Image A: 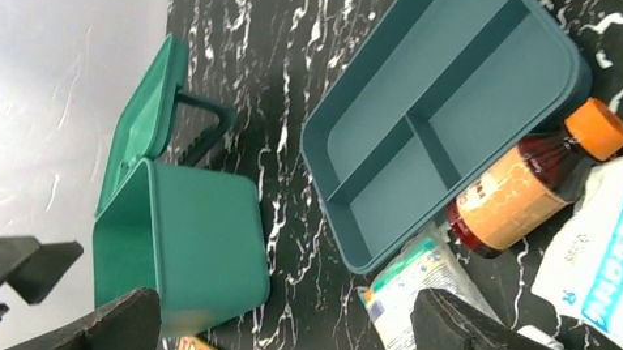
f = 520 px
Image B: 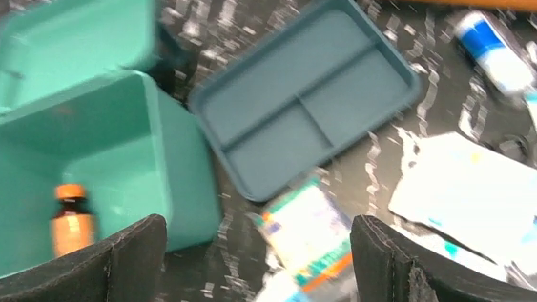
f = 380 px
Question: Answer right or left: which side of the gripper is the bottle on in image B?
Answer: left

